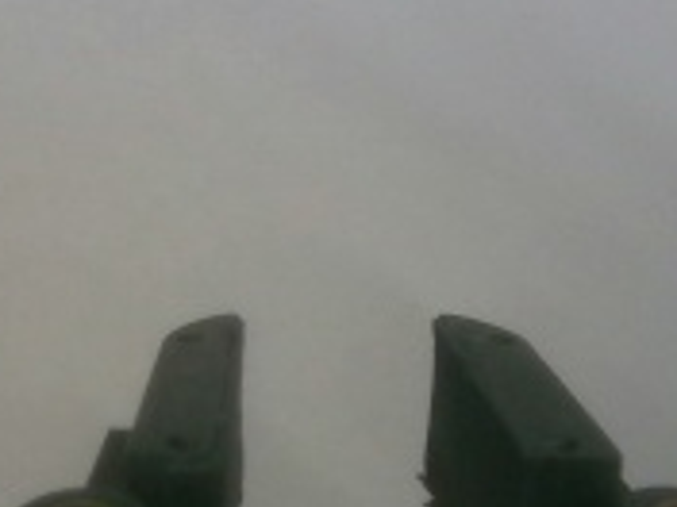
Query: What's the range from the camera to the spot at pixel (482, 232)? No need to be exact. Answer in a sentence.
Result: In camera coordinates, the spot at pixel (482, 232) has a depth of 0.18 metres.
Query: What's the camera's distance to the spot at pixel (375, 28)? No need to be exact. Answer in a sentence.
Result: The range from the camera to the spot at pixel (375, 28) is 0.20 metres.
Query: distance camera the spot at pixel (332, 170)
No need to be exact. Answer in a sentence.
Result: Measured from the camera, the spot at pixel (332, 170) is 0.19 metres away.
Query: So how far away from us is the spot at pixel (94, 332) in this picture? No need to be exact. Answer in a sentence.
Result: The distance from the camera to the spot at pixel (94, 332) comes out to 0.17 metres.
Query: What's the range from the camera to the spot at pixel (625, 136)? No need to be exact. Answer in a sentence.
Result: From the viewpoint of this photo, the spot at pixel (625, 136) is 0.19 metres away.
